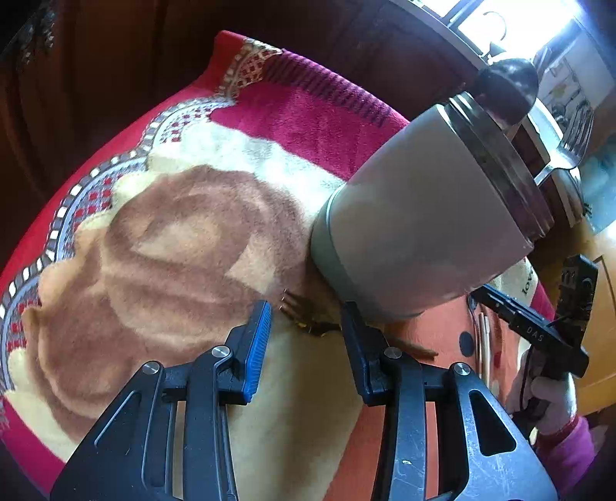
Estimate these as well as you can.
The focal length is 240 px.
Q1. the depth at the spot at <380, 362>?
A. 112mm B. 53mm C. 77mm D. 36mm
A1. C

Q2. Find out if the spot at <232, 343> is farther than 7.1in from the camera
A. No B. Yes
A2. A

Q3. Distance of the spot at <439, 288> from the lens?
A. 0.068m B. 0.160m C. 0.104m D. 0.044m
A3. C

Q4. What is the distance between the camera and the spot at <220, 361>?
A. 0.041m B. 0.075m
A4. B

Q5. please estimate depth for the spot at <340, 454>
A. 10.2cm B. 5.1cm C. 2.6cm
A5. A

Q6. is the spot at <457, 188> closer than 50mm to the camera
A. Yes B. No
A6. B

